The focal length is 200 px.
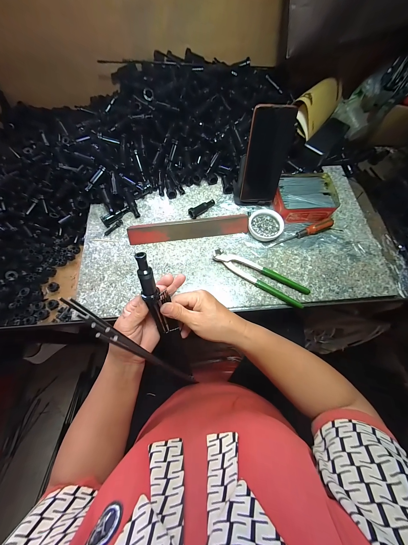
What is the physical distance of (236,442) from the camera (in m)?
0.230

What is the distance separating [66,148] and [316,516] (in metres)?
0.687

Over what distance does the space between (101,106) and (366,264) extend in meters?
0.765

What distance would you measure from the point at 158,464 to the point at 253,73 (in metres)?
0.794

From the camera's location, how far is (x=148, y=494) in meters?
0.194

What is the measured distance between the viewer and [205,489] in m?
0.199

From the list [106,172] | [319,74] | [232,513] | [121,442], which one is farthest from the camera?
[319,74]

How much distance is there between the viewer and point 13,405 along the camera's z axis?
3.288 ft

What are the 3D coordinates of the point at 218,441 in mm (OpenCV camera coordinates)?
(18, 208, 241)

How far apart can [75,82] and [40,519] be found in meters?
0.854

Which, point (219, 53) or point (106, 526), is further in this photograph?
point (219, 53)

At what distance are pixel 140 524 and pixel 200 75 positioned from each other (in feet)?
2.425

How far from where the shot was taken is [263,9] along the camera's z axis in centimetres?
43.5

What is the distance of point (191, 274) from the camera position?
404 millimetres

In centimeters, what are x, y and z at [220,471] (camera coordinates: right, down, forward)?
(1.8, 21.5, 21.2)

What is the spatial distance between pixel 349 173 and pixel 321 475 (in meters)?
0.636

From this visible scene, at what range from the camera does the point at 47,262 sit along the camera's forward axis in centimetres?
42.6

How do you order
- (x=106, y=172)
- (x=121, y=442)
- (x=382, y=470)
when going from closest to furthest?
(x=382, y=470)
(x=121, y=442)
(x=106, y=172)

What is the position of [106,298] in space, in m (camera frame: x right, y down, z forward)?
(-0.193, 0.051, 0.385)

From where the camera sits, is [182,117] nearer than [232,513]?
No

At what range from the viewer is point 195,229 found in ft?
1.398

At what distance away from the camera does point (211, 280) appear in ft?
1.311

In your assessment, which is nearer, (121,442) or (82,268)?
(121,442)
